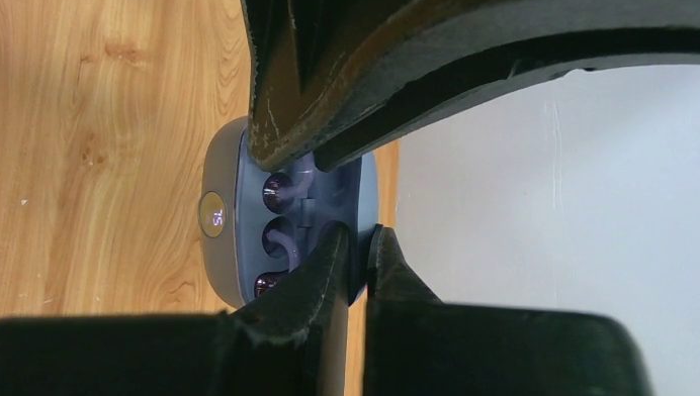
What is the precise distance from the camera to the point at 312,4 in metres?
0.084

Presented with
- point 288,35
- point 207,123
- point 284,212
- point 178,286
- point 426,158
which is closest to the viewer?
point 288,35

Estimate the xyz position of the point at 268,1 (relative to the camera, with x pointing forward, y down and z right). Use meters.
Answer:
(0.101, -0.046, -0.019)

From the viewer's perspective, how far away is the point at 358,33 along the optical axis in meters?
0.076

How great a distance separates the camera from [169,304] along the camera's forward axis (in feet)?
1.283

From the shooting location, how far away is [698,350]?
42.0cm

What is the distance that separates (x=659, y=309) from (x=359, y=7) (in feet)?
1.698

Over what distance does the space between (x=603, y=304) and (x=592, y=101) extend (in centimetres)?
24.3

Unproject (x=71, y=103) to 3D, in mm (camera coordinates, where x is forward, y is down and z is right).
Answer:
(334, -72, -210)

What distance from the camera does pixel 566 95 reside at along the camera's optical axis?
535mm

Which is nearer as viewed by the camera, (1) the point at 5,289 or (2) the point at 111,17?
(1) the point at 5,289

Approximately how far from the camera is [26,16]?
1.029 ft

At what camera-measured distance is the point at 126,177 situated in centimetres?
36.6

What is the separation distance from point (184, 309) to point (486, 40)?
1.321ft

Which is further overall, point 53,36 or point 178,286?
point 178,286

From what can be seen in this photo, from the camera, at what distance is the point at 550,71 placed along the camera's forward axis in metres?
0.078

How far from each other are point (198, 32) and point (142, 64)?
69 mm

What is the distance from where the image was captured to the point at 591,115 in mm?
513

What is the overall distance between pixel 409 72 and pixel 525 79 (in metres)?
0.029

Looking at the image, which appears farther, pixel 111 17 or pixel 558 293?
pixel 558 293

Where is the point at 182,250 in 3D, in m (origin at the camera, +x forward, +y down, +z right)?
(0.402, 0.047, -0.151)

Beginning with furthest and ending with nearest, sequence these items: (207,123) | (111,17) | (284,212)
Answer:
1. (207,123)
2. (111,17)
3. (284,212)

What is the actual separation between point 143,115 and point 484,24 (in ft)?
1.247
